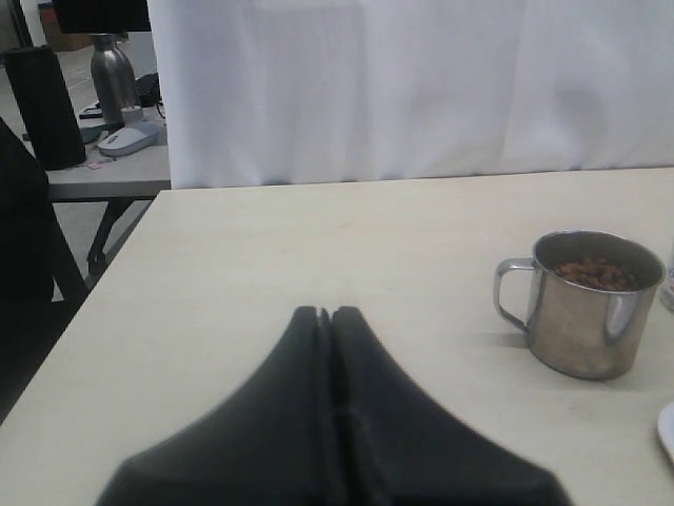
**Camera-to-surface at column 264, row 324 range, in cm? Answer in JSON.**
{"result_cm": 44.6}

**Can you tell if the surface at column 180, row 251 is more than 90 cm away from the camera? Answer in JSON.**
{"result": false}

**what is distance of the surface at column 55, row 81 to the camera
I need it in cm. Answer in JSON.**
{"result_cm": 82.7}

